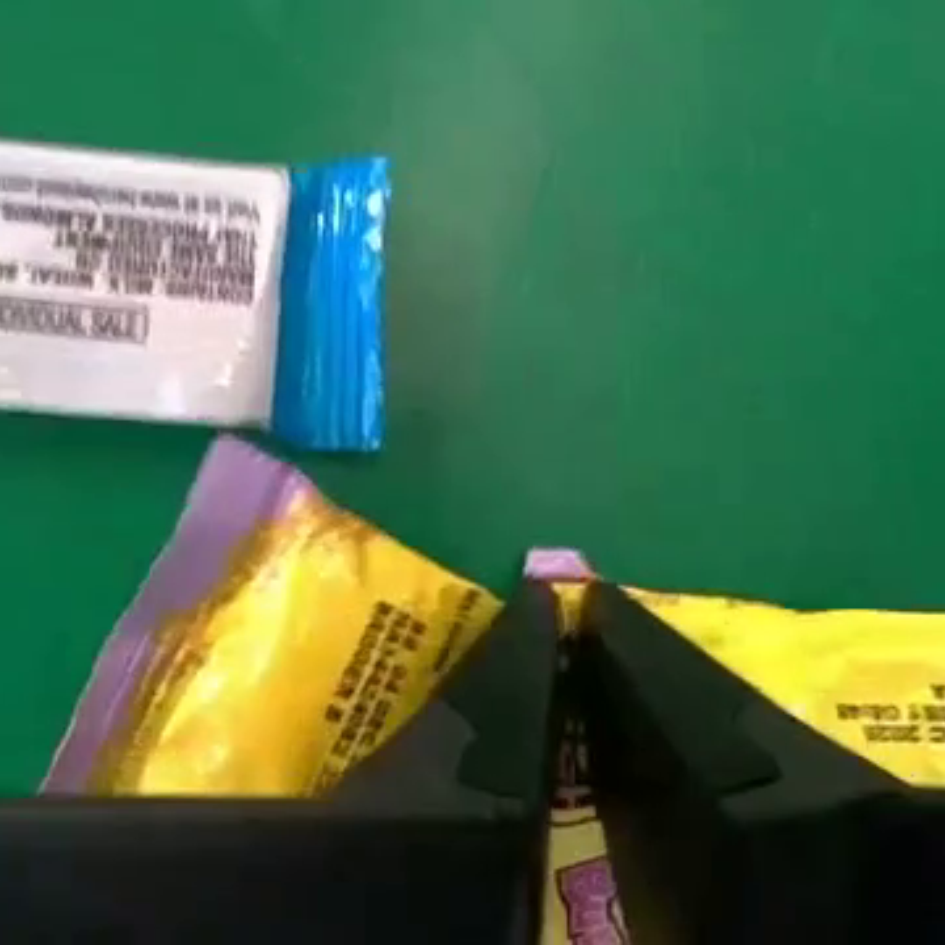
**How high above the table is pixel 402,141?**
0.0 inches

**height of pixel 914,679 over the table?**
0.6 inches

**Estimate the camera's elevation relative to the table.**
4.1 inches

